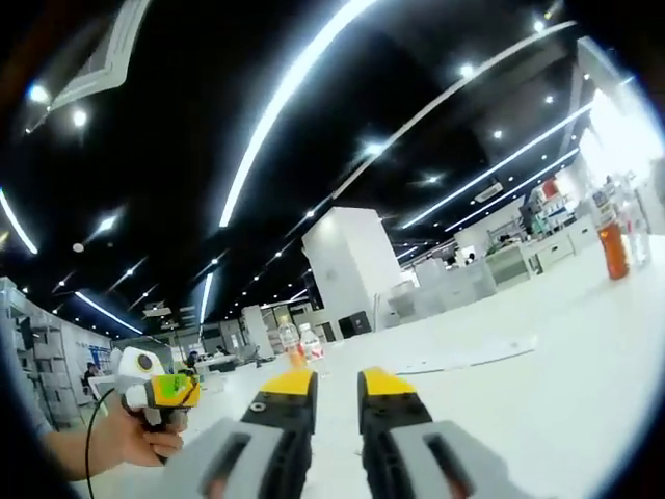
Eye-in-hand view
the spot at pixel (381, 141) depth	2.56 m
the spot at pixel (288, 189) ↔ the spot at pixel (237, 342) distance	4.43 m
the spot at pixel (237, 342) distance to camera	5.32 m
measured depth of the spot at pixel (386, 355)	0.64 m
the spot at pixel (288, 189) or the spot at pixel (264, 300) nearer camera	The spot at pixel (288, 189)
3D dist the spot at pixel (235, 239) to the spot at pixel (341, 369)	3.53 m
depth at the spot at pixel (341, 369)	0.64 m
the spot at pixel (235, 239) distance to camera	3.58 m
